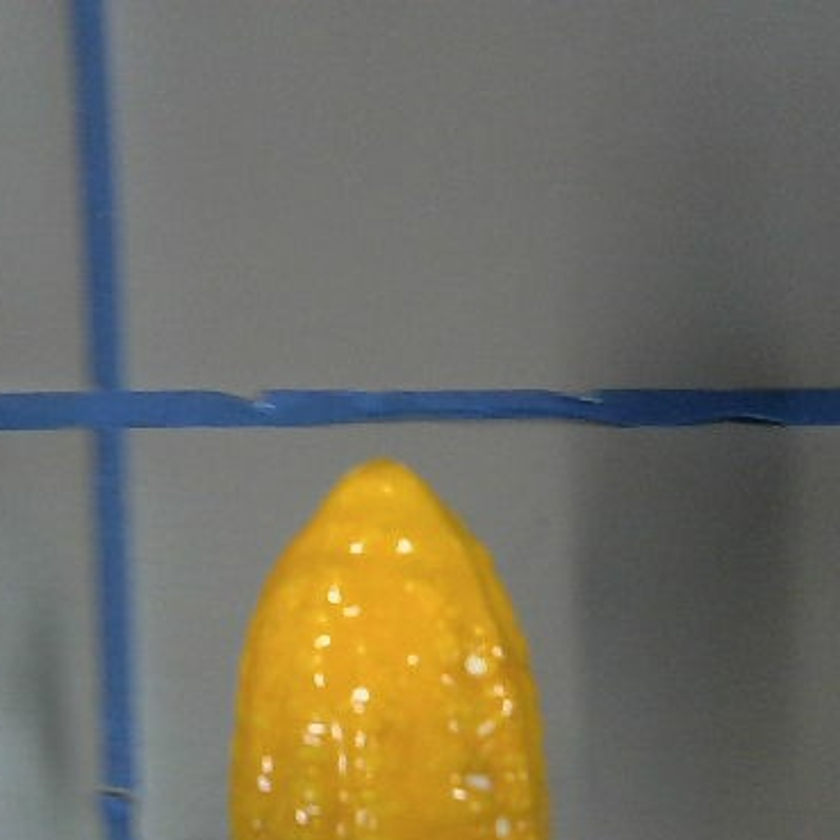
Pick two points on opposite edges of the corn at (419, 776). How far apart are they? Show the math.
Actual span ≈ 3.9 cm
Endpoints: (231, 776), (542, 776)
Apparent span = 542 − 231 = 311 px
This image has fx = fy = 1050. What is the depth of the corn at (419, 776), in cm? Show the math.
Depth = focal length × actual span ÷ apparent span = 1050 × 3.9 ÷ 311 = 13.2 cm
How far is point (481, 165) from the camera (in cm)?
27.4
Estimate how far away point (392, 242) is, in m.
0.275
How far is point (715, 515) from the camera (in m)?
0.278
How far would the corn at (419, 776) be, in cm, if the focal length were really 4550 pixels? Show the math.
Depth = focal length × actual span ÷ apparent span = 4550 × 3.9 ÷ 311 = 57.1 cm
